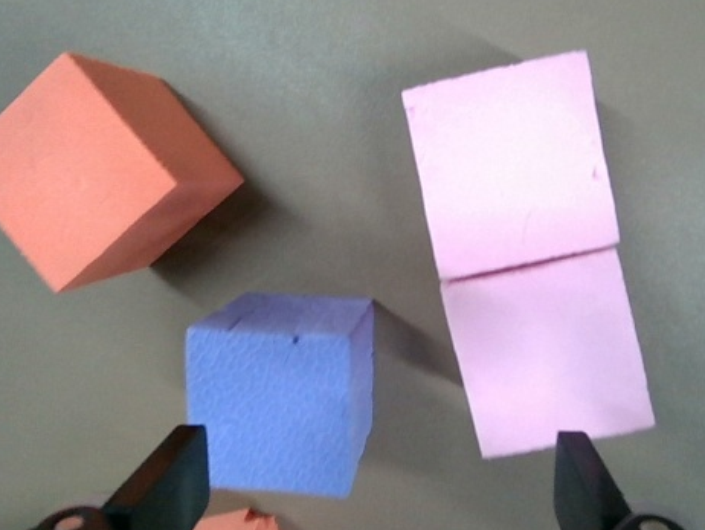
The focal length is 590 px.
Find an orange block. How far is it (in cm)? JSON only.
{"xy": [92, 170], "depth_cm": 20.3}
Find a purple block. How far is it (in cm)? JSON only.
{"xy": [281, 391], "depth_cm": 20.7}
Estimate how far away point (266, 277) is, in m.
0.26
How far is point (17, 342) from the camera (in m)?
0.28
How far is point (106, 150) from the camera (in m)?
0.20
